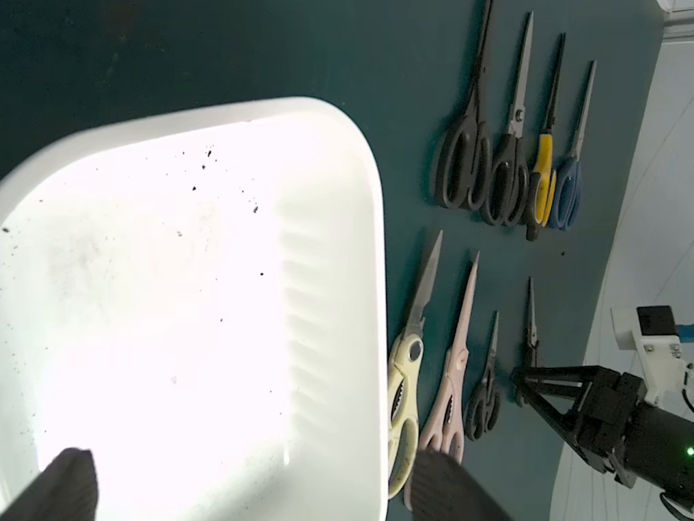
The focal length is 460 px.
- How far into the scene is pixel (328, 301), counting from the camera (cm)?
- approx. 22.3 cm
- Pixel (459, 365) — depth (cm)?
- approx. 41.3 cm
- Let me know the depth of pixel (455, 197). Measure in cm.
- approx. 35.2 cm
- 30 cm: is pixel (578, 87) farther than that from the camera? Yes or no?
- yes
